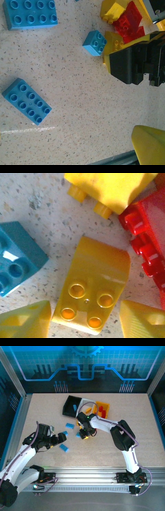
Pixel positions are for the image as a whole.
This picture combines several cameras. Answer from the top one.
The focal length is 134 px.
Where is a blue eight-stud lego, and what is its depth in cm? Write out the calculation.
Pixel: (26, 101)
Endpoints: (10, 85), (43, 118)
Size in pixels = √((43 - 10)² + (118 - 85)²) = 47 px
Physical size ≈ 6.5 cm
Depth = focal length · physical size / size in pixels = 134 · 6.5 / 47 = 18.5 cm
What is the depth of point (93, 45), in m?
0.224
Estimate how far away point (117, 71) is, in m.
0.218
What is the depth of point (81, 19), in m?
0.228
